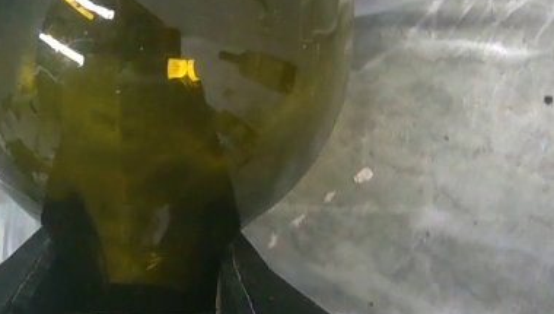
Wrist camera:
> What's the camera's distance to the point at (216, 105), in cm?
roughly 9.6 cm
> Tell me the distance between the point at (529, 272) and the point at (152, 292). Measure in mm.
roughly 100 mm
